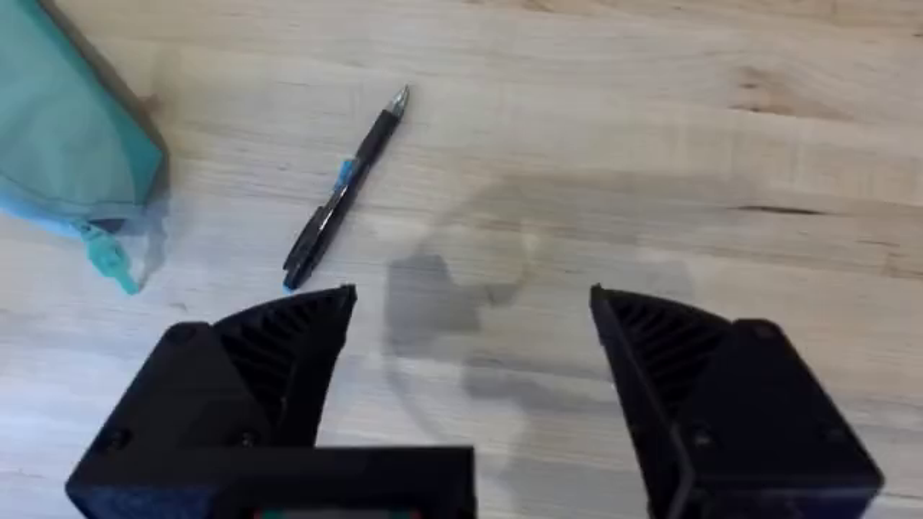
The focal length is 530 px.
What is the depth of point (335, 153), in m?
0.334
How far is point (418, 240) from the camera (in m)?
0.336
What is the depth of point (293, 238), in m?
0.338
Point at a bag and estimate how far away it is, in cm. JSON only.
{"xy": [81, 157], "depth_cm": 28.3}
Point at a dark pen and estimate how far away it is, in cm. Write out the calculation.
Location: (319, 232)
Endpoints: (285, 285), (409, 91)
Apparent span = √((409 − 285)² + (285 − 91)²) = 230 px
True span ≈ 14.5 cm
Depth = focal length × true span / apparent span = 530 × 14.5 / 230 = 33.4 cm
